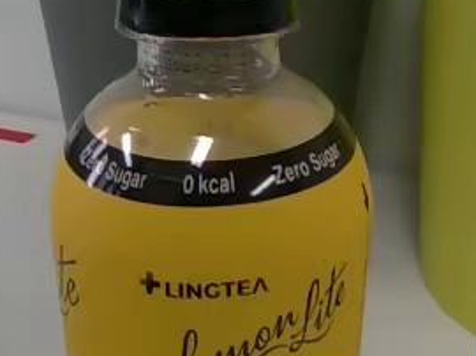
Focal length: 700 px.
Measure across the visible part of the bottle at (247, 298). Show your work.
Physical span ≈ 5.7 cm
Edges: (60, 298), (364, 298)
Span in the image = 364 - 60 = 304 px
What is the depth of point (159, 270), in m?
0.111
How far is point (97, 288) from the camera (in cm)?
11.7
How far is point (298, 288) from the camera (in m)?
0.115
